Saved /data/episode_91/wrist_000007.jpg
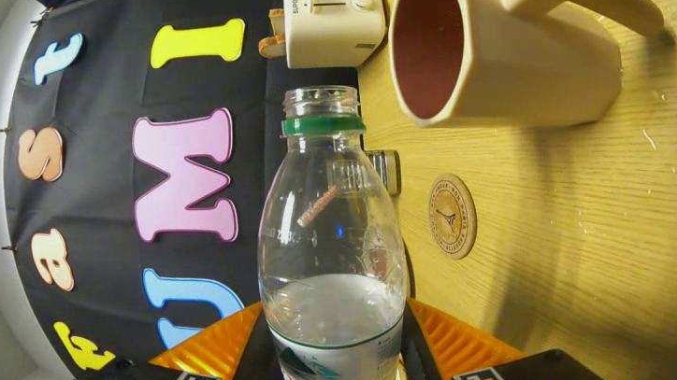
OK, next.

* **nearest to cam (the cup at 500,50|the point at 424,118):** The cup at 500,50.
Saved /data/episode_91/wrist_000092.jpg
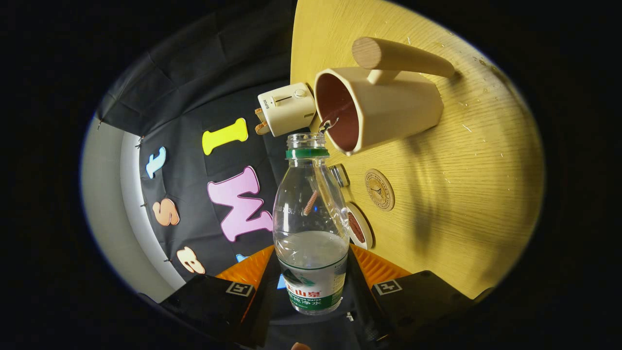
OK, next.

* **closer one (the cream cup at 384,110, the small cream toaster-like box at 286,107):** The cream cup.
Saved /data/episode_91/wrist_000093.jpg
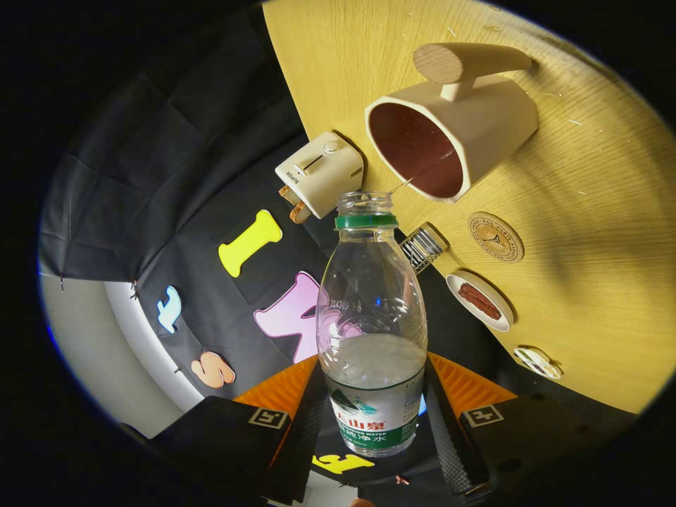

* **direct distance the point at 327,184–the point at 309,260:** 0.390 m.
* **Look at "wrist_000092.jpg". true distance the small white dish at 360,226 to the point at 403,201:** 0.200 m.
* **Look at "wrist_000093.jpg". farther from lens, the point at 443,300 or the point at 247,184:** The point at 247,184.
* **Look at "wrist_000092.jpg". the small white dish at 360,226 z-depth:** 0.402 m.
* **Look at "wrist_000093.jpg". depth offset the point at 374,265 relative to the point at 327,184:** -0.330 m.
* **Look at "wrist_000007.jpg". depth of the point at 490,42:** 0.077 m.
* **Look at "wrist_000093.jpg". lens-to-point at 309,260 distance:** 0.772 m.
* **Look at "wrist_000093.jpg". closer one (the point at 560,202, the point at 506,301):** The point at 560,202.
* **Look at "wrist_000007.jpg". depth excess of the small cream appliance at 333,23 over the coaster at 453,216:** 0.087 m.
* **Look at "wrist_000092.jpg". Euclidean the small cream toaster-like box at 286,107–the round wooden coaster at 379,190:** 0.331 m.
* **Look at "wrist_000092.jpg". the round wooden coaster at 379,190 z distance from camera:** 0.292 m.
